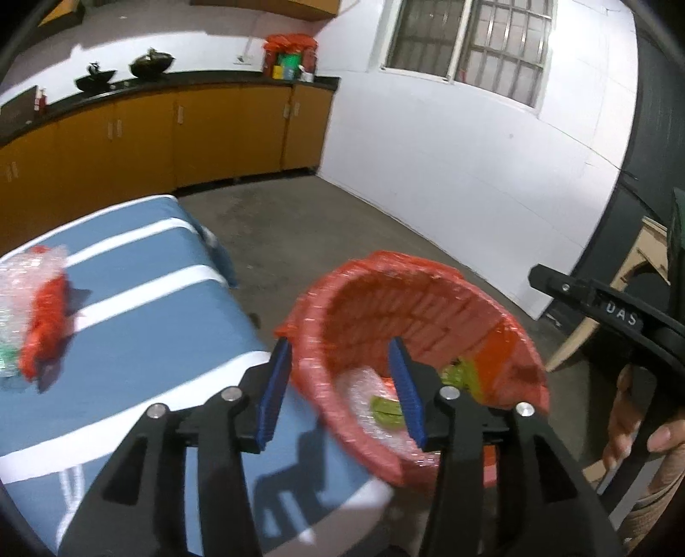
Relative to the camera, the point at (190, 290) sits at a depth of 22.5 cm.
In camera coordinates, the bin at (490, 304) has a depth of 30.9 cm.
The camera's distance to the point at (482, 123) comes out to 102.8 cm.
